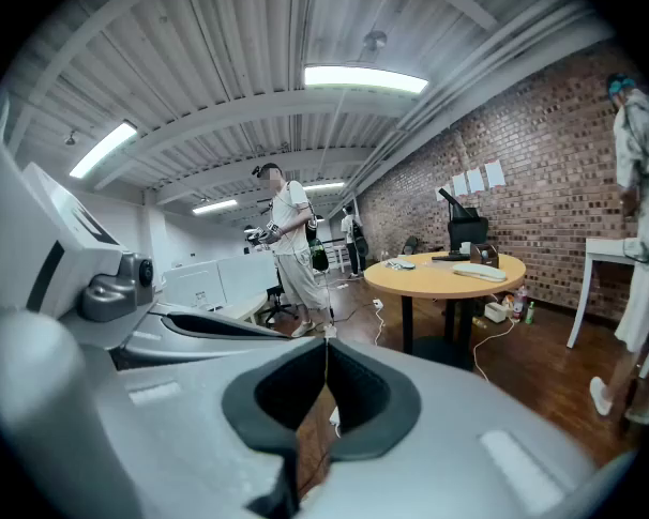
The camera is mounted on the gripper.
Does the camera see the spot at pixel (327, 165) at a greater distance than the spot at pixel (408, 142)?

Yes

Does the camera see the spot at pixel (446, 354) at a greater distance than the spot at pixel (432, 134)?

No

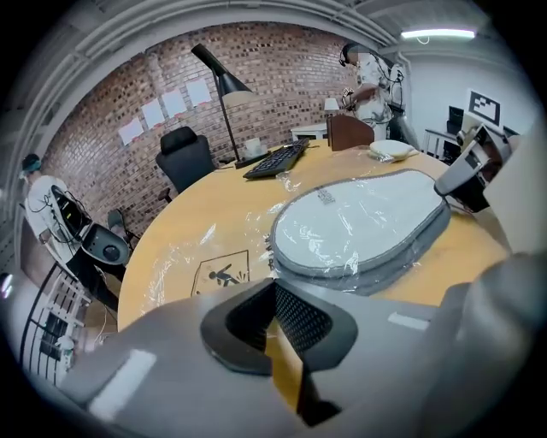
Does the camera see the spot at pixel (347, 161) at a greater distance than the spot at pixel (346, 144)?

No

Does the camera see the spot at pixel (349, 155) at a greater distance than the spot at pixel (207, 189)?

No

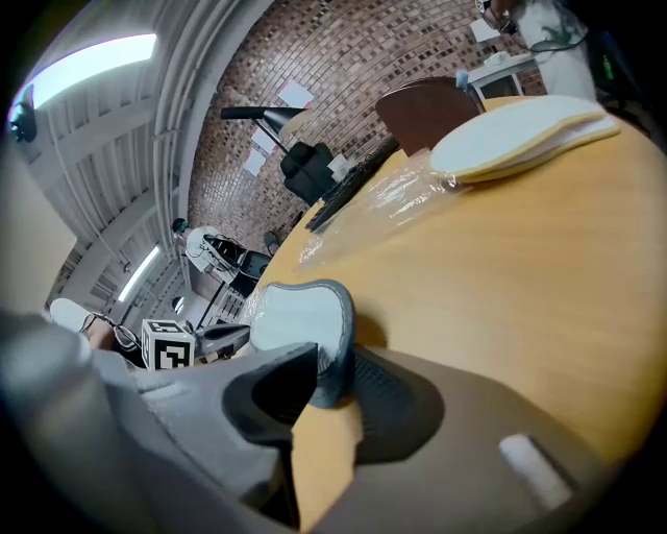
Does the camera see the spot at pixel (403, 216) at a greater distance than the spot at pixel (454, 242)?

Yes

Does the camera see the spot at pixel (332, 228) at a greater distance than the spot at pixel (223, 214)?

No

